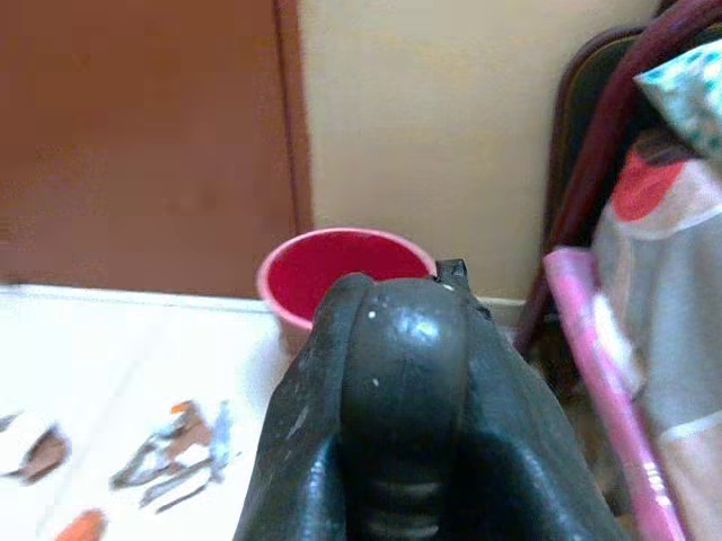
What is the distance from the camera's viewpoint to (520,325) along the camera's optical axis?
0.939 metres

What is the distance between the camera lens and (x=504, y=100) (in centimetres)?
77.6

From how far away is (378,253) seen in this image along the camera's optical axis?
2.959 ft

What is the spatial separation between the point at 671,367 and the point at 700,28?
1.337 feet

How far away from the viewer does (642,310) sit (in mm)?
561

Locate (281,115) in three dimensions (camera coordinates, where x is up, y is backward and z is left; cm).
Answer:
(26.6, -84.1, 14.4)

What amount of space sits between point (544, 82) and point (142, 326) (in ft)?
3.251

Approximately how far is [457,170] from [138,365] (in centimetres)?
79.0

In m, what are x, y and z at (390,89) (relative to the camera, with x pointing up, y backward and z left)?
(0.293, -0.788, -0.052)

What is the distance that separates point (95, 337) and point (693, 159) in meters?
1.168

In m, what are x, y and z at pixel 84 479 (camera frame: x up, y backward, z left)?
(-0.389, -0.810, 0.490)

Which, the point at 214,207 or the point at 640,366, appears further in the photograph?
the point at 214,207

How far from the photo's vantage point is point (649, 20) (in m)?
0.673

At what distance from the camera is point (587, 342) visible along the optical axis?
62.7 cm

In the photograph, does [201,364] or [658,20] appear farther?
[201,364]

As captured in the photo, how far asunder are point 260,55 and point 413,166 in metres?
0.332

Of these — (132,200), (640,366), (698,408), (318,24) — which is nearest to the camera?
(698,408)

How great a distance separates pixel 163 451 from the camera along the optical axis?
0.842 meters

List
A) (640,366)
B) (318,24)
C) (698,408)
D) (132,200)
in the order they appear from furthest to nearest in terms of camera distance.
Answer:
1. (132,200)
2. (318,24)
3. (640,366)
4. (698,408)

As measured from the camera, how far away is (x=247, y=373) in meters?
0.986

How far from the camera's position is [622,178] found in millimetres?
650

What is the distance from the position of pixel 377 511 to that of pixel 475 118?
817mm

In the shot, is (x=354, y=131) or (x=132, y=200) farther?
(x=132, y=200)
